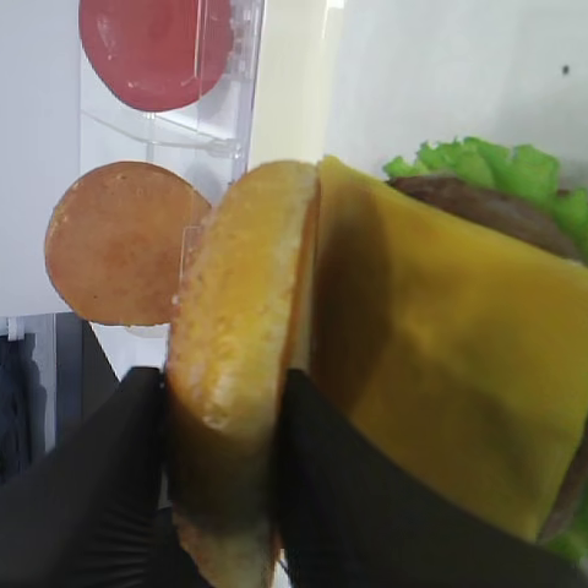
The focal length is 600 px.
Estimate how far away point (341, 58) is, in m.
0.232
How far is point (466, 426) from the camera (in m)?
0.126
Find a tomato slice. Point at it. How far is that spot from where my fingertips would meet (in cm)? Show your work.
Where the fingertips would meet: pixel (222, 398), depth: about 12.2 cm
Tomato slice: pixel (153, 49), depth: about 30.5 cm
Ahead = object depth - fingertip depth = 30.5 - 12.2 = 18.3 cm
Right of the fingertips: about -3.6 cm
Down from the fingertips: about -14.0 cm
Total distance = sqrt(ahead^2 + right^2 + down^2) = sqrt(18.3^2 + (-3.6)^2 + (-14.0)^2) = 23.3 cm
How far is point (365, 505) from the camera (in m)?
0.070
